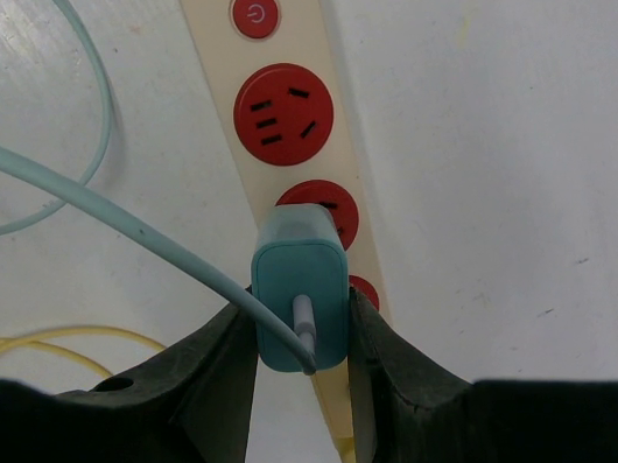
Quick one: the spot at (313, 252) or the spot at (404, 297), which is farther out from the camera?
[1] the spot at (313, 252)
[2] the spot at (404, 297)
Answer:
2
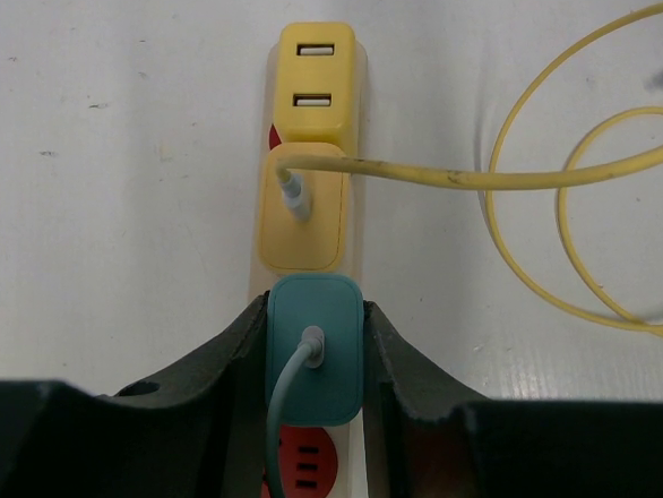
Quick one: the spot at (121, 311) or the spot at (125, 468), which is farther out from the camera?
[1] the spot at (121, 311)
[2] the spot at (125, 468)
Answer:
1
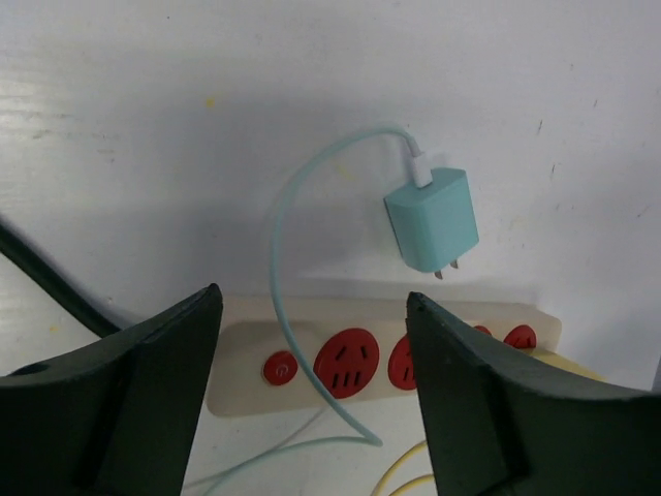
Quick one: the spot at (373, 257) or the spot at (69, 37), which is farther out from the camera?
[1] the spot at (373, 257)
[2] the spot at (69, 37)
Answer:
1
